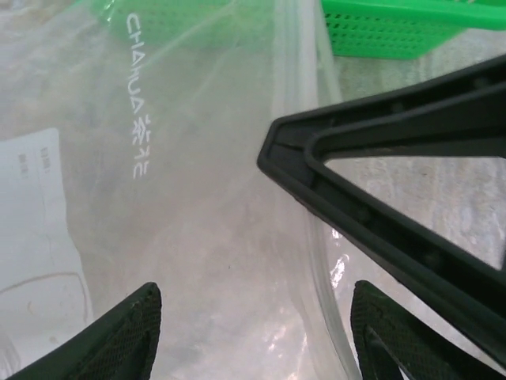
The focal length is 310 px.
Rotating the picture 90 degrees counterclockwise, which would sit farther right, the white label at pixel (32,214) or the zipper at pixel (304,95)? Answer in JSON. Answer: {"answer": "the white label"}
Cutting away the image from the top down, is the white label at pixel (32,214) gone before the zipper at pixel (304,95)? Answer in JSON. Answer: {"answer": "no"}
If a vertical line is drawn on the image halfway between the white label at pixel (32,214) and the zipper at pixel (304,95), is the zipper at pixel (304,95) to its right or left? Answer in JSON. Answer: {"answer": "right"}
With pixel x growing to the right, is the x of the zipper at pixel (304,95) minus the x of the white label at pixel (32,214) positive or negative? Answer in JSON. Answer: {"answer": "positive"}
